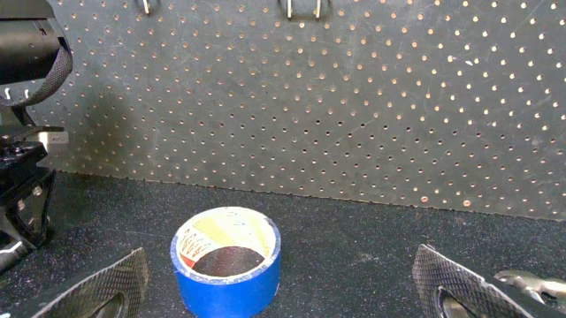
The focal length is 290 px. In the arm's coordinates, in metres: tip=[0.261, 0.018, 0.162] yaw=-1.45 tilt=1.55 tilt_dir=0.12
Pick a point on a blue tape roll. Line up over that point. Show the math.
Blue tape roll: pixel (228, 264)
Where the gripper would land: below the picture
Gap right in the picture ≈ -0.047 m
Gap up in the picture ≈ 0.119 m
Picture right, in the arm's axes = (cos(yaw), sin(yaw)) = (cos(-1.45), sin(-1.45)) = (0.121, -0.993)
Picture up, in the arm's axes = (-sin(yaw), cos(yaw)) = (0.993, 0.121)
Move = gap right × picture right + gap up × picture up = -0.047 × (0.121, -0.993) + 0.119 × (0.993, 0.121) = (0.112, 0.061) m
New position = tip + move = (0.261, 0.018) + (0.112, 0.061) = (0.373, 0.079) m
Distance to move = √(0.112² + 0.061²) = 0.128 m
Already lined up (within 0.02 m)? 0.128 ≥ 0.02, so no
